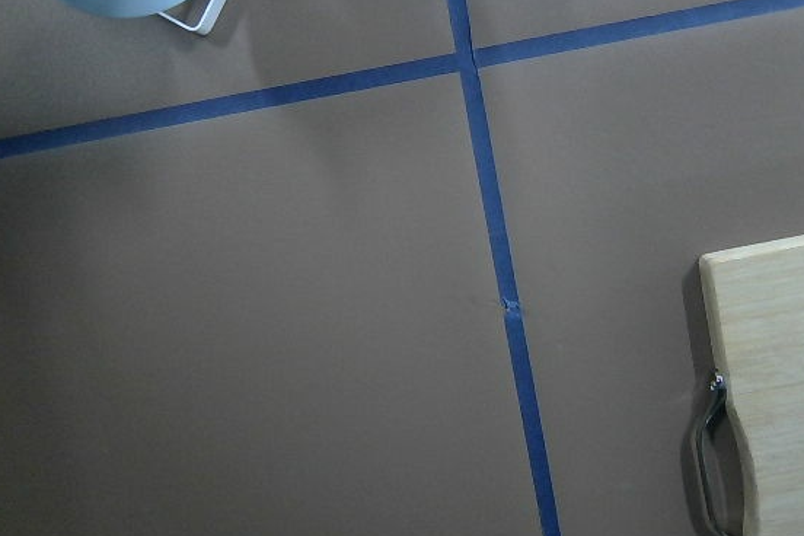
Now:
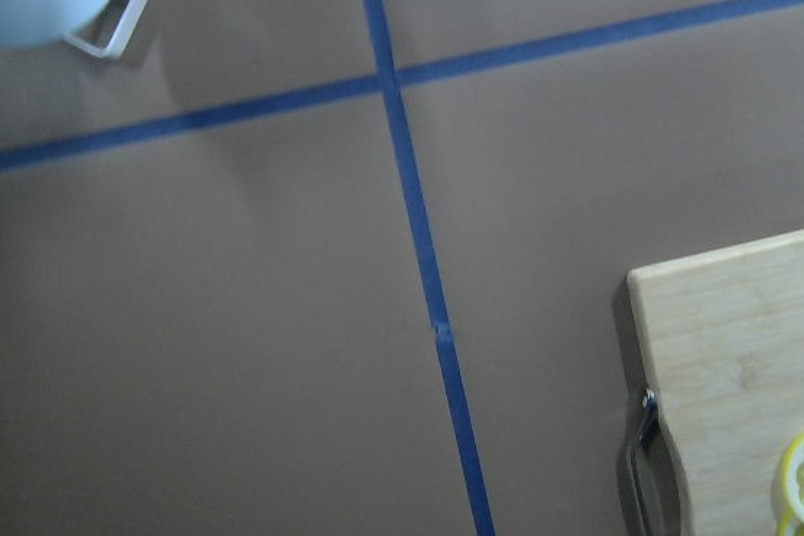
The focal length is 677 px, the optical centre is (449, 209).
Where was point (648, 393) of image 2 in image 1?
[717, 378]
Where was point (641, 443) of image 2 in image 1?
[707, 427]
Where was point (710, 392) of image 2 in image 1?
[780, 379]
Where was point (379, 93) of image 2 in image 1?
[457, 72]
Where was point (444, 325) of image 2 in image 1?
[514, 302]
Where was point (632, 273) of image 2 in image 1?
[705, 257]
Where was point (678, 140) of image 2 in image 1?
[754, 125]
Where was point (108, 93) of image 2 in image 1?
[197, 68]
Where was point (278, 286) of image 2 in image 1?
[353, 259]
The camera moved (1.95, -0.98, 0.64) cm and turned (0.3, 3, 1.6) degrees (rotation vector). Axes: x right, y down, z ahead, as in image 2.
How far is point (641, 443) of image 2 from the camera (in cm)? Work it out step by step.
In image 1: (707, 427)
Lens distortion: small
With the camera's turn undone = (707, 427) rotated by (-0.3, -3, -1.6) degrees = (673, 420)
Disparity in x = 673 - 641 = 32 px
Pixels from centre = 673 - 449 = 224 px
Depth = (focal length * move right - pixels from centre * move ahead) / disparity = (677 * 1.95 - 224 * 0.64) / 32 = (1320.15 - 143.36) / 32 = 1176.79 / 32 = 36.8 cm
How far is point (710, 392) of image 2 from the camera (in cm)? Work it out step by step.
In image 1: (780, 379)
Lens distortion: small
With the camera's turn undone = (780, 379) rotated by (-0.3, -3, -1.6) degrees = (742, 370)
Disparity in x = 742 - 710 = 32 px
Pixels from centre = 742 - 449 = 293 px
Depth = (focal length * move right - pixels from centre * move ahead) / disparity = (677 * 1.95 - 293 * 0.64) / 32 = (1320.15 - 187.52) / 32 = 1132.63 / 32 = 35.4 cm
